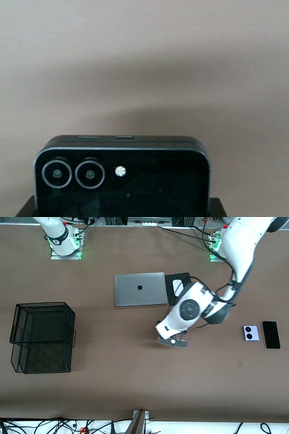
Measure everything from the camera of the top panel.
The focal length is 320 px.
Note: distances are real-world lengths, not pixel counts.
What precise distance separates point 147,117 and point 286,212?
0.514 ft

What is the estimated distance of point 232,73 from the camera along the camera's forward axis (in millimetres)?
261

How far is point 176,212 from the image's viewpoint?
0.450 ft

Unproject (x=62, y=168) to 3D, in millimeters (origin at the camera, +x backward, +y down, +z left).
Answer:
(-132, 24, 33)

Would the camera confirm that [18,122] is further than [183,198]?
Yes

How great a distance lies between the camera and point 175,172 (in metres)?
0.13

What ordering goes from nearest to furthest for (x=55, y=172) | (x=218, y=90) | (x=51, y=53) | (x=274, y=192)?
(x=55, y=172), (x=51, y=53), (x=218, y=90), (x=274, y=192)

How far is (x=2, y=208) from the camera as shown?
26.5 centimetres

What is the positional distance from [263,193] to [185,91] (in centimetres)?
11.8

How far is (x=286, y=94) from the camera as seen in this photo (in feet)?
0.89

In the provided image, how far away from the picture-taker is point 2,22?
0.760 feet

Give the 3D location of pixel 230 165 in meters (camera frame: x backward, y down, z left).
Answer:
(-0.280, 0.048, -0.073)

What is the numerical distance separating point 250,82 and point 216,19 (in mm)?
59

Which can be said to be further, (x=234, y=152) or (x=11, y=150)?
(x=234, y=152)

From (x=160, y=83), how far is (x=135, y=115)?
0.106 ft

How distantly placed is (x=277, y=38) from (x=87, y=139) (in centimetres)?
19.0

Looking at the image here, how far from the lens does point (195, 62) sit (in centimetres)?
25.6

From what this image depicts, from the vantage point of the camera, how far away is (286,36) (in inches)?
10.21

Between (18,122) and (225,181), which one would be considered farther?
(225,181)

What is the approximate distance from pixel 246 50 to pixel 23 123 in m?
0.18

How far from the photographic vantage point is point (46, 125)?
25.3 centimetres

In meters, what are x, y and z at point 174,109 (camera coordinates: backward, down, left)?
(-0.263, 0.000, -0.024)

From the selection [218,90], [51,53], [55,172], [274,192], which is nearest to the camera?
[55,172]
